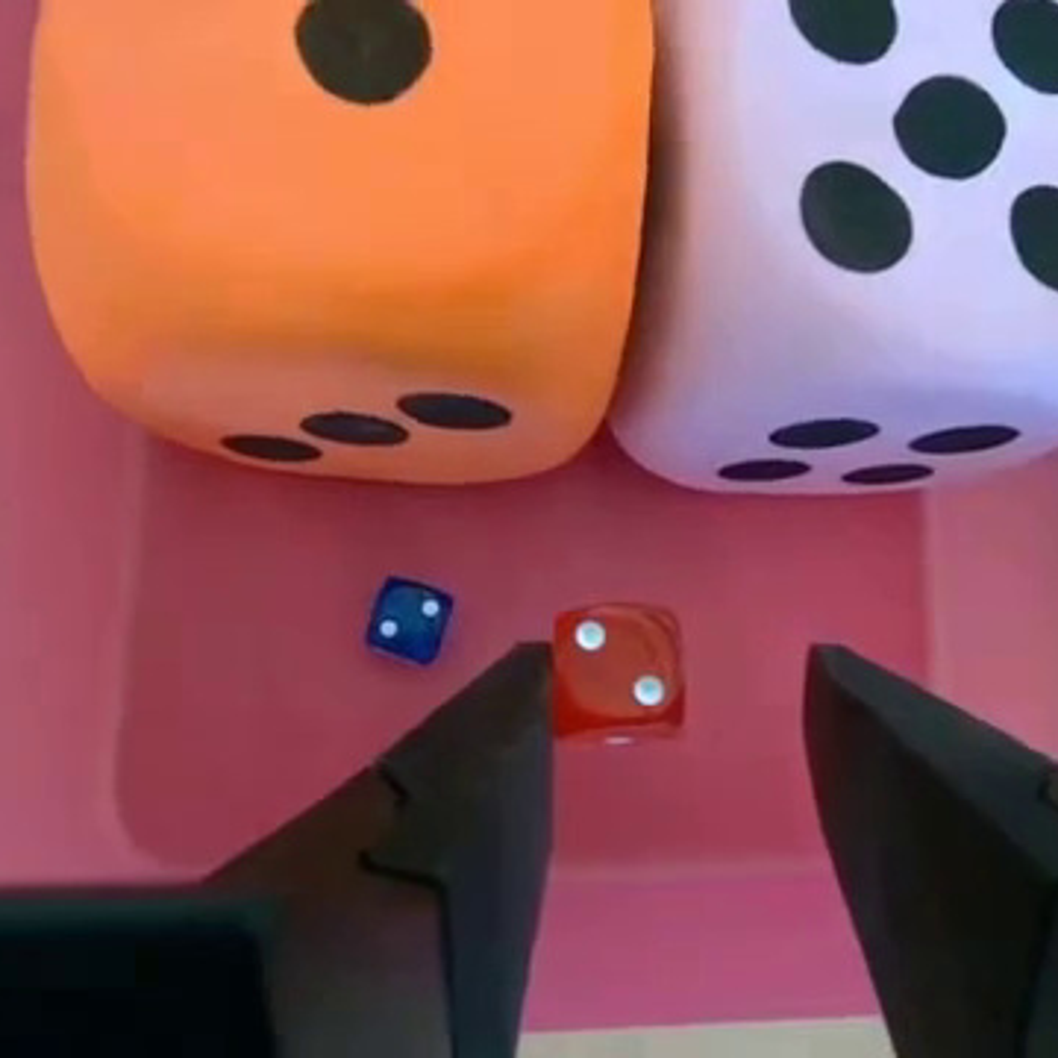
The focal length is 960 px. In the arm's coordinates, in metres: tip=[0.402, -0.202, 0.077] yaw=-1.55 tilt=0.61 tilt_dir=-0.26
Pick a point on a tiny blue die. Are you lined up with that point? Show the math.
Tiny blue die: at (409, 615)
Spot straight below the gripper: (691, 689)
Offset right in the image ≈ -0.033 m
Offset up in the image ≈ 0.017 m
Image right, in the arm's axes = (cos(yaw), sin(yaw)) = (cos(-1.55), sin(-1.55)) = (0.021, -1.000)
Image up, in the arm's axes = (-sin(yaw), cos(yaw)) = (1.000, 0.021)
Move = offset right * image right + offset up * image up = -0.033 * (0.021, -1.000) + 0.017 * (1.000, 0.021) = (0.016, 0.033) m
Goal = tip + move = (0.402, -0.202) + (0.016, 0.033) = (0.418, -0.169) m
Length of the move = sqrt(0.016^2 + 0.033^2) = 0.037 m
Lined up (within 0.02 m)? 0.037 >= 0.02, so no
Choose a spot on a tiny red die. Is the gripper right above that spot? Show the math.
Tiny red die: at (618, 674)
Spot straight below the gripper: (691, 689)
Offset right in the image ≈ -0.009 m
Offset up in the image ≈ 0.001 m
Image right, in the arm's axes = (cos(yaw), sin(yaw)) = (cos(-1.55), sin(-1.55)) = (0.021, -1.000)
Image up, in the arm's axes = (-sin(yaw), cos(yaw)) = (1.000, 0.021)
Move = offset right * image right + offset up * image up = -0.009 * (0.021, -1.000) + 0.001 * (1.000, 0.021) = (0.001, 0.009) m
Goal = tip + move = (0.402, -0.202) + (0.001, 0.009) = (0.403, -0.193) m
Length of the move = sqrt(0.001^2 + 0.009^2) = 0.009 m
Lined up (within 0.02 m)? 0.009 < 0.02, so yes
